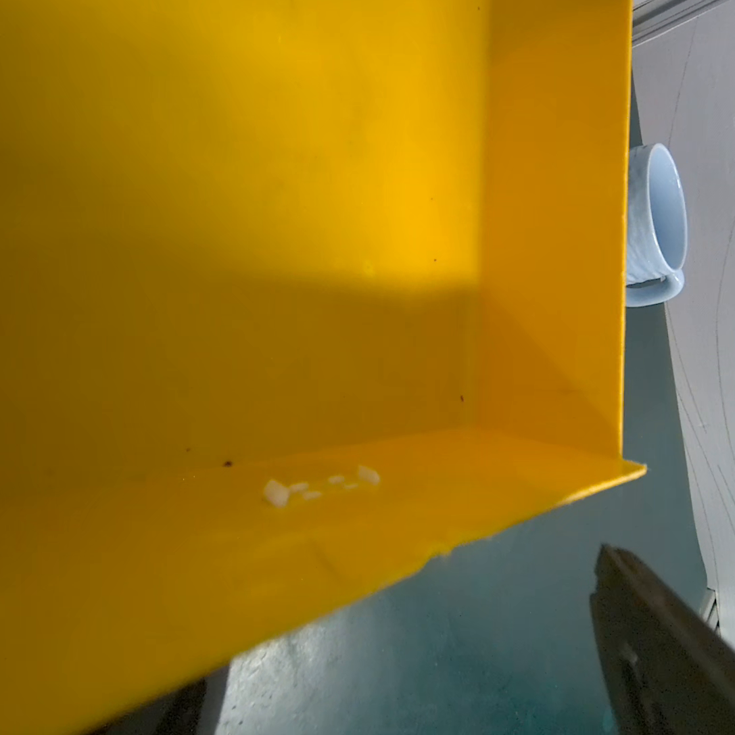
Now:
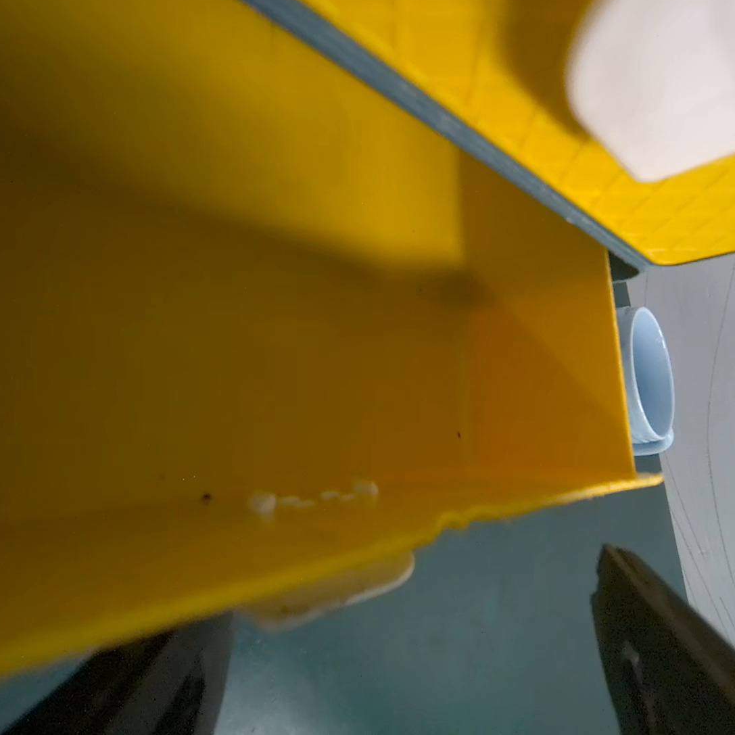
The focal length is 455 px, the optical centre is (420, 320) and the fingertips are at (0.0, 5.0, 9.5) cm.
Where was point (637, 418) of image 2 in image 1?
[649, 249]
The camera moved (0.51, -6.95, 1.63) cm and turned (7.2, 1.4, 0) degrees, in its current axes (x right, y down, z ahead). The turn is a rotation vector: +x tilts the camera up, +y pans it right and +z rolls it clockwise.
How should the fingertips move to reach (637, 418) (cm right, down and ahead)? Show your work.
Match in image 1: (649, 249)
Lens distortion: small, but non-square pixels can throw off triangulation
Depth ≈ 29.8 cm
Right of the camera ≈ 14.3 cm
Down from the camera ≈ 6.1 cm
From the fingertips = (right, down, depth) - fingertips = (14.3, 6.1, 29.8) - (0.0, 5.0, 9.5) = (14.3, 1.1, 20.3) cm
Between the fingers? no
